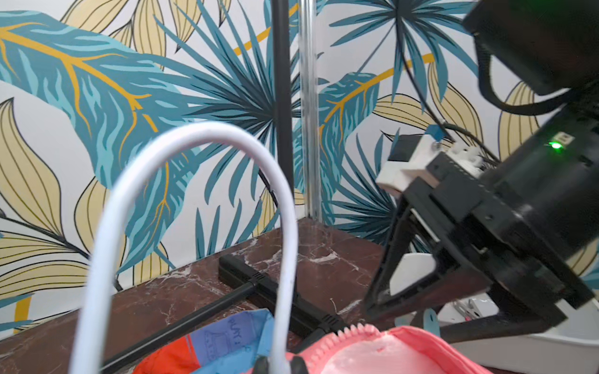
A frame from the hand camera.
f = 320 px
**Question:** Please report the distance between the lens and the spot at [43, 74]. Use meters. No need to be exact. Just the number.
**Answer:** 0.50

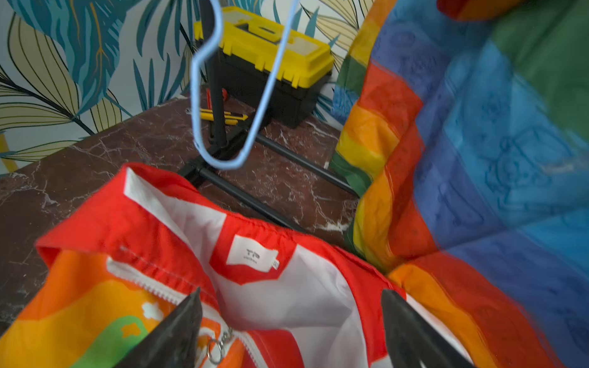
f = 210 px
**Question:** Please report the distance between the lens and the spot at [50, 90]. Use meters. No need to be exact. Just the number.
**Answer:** 0.42

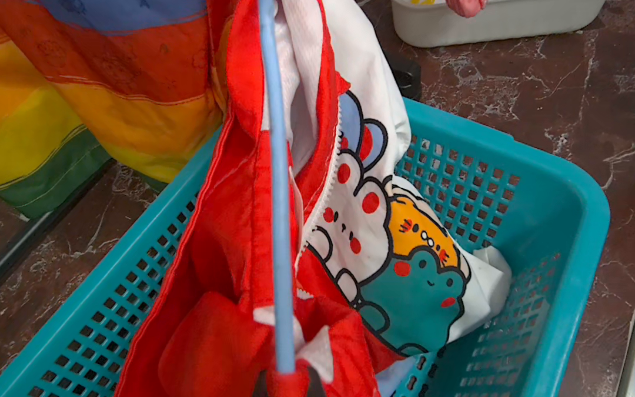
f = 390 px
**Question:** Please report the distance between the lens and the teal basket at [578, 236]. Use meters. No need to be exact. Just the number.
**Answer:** 0.24

